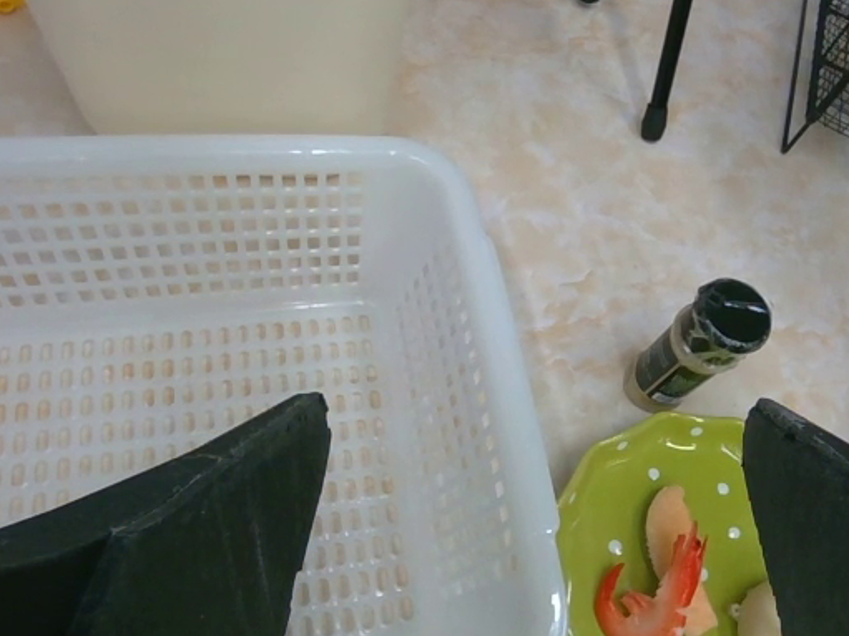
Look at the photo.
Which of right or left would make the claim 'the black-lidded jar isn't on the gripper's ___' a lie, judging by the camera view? Right.
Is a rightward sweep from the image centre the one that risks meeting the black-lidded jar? Yes.
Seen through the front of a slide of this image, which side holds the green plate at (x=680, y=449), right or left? Right.
